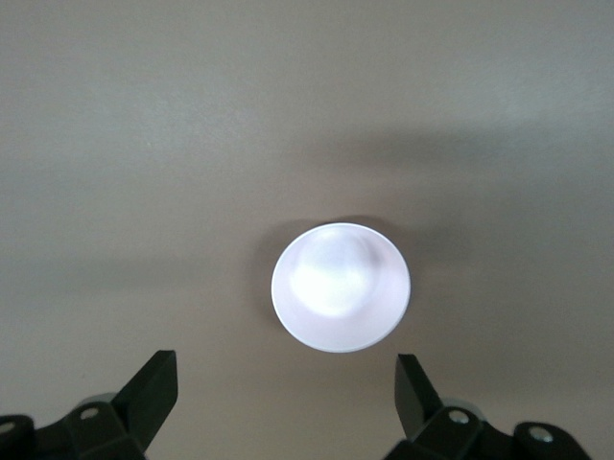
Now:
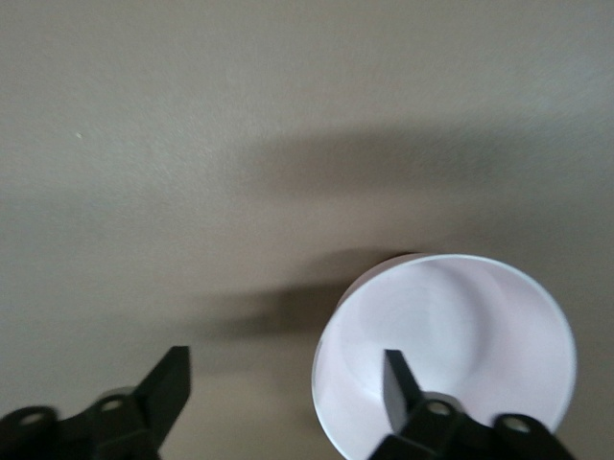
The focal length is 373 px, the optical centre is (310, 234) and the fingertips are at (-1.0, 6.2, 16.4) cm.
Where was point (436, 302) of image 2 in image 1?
[349, 253]
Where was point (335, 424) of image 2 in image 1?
[282, 310]
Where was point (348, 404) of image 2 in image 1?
[290, 299]
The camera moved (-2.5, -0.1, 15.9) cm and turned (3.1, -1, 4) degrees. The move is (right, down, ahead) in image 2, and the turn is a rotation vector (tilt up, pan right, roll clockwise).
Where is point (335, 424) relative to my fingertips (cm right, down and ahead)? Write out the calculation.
Same point in image 1: (282, 310)
Lens distortion: small
With the camera's turn undone = (282, 310) rotated by (-3.1, 1, -4) degrees = (294, 333)
Disparity in y = 333 − 424 = -91 px
Pixels from centre = 333 − 234 = 99 px
Depth = (focal length × move down − pixels from centre × move ahead) ÷ disparity = (373 × (-0.1) − 99 × 15.9) ÷ (-91) = (-37.3 − 1574.1) ÷ (-91) = -1611.4 ÷ (-91) = 17.7 cm
Right of the camera = (x − centre x) × depth ÷ focal length = (335 − 310) × 17.7 ÷ 373 = 1.2 cm
Down from the camera = (y − centre y) × depth ÷ focal length = (424 − 234) × 17.7 ÷ 373 = 9.0 cm
From the fingertips = (right, down, depth) − fingertips = (1.2, 9.0, 17.7) − (-1.0, 6.2, 16.4) = (2.2, 2.8, 1.3) cm
Between the fingers? no
